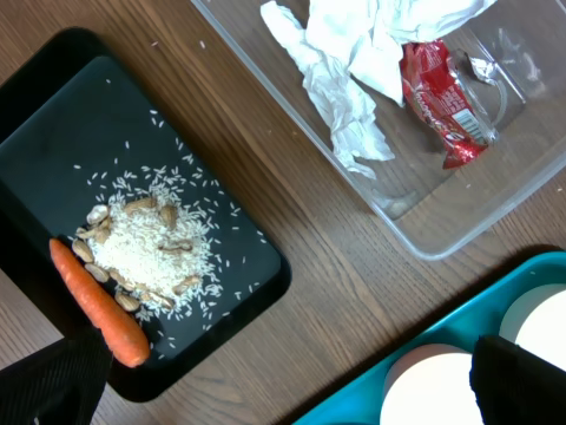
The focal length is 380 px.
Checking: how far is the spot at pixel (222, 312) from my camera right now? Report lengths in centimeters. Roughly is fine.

35 centimeters

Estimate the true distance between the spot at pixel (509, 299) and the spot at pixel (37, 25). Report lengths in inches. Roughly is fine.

19 inches

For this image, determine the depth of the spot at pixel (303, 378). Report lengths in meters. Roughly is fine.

0.36 meters

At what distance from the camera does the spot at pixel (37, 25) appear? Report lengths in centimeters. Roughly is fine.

33 centimeters

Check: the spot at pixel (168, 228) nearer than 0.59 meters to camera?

yes

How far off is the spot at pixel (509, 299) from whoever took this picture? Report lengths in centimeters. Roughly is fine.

34 centimeters

